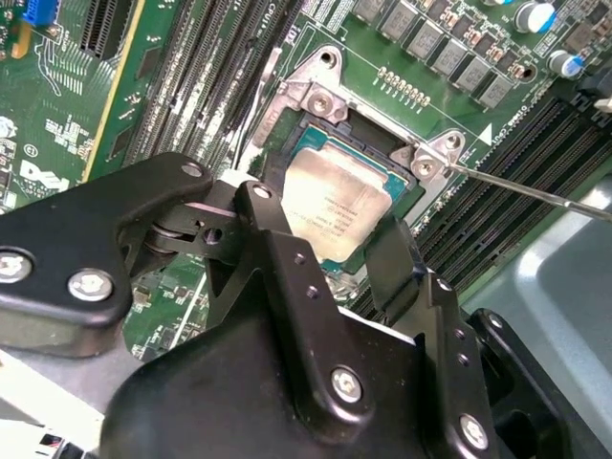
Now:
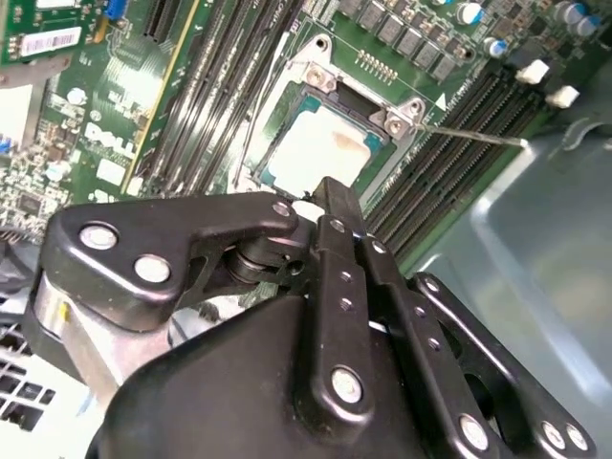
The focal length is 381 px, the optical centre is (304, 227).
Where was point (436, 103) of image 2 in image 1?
[480, 137]
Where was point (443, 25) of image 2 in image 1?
[495, 33]
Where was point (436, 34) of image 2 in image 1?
[486, 46]
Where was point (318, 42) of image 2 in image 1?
[324, 56]
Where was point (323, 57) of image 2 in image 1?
[330, 77]
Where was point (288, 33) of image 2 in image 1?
[282, 45]
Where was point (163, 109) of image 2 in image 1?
[112, 149]
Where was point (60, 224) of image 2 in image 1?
out of view
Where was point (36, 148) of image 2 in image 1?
out of view
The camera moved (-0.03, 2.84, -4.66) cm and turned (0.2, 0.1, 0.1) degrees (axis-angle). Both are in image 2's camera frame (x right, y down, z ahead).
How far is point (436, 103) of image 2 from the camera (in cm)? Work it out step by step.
Same point in image 1: (480, 137)
Lens distortion: small
Without the rotation = (480, 137) rotated by (-0.2, -0.1, -0.1) degrees = (479, 138)
Parallax in x = 479 - 436 = 43 px
Pixels from centre = 479 - 304 = 175 px
Depth = (focal length · move right - pixels from centre · move ahead) / parallax = (381 · (-0.03) - 175 · (-4.66)) / 43 = (-11.43 - (-815.5)) / 43 = 804.07 / 43 = 18.7 cm
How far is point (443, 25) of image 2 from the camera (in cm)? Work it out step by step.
Same point in image 1: (495, 33)
Lens distortion: small
Without the rotation = (495, 33) rotated by (-0.2, -0.1, -0.1) degrees = (493, 35)
Parallax in x = 493 - 443 = 50 px
Pixels from centre = 493 - 304 = 189 px
Depth = (focal length · move right - pixels from centre · move ahead) / parallax = (381 · (-0.03) - 189 · (-4.66)) / 50 = (-11.43 - (-880.74)) / 50 = 869.31 / 50 = 17.4 cm
